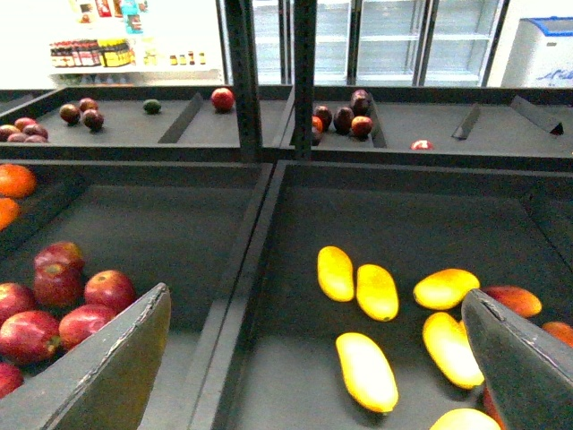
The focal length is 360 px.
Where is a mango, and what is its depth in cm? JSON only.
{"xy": [366, 371], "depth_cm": 46.2}
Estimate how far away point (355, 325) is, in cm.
57.4
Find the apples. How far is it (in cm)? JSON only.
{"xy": [58, 285], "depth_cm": 59.5}
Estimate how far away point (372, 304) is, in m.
0.573
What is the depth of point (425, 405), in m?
0.462
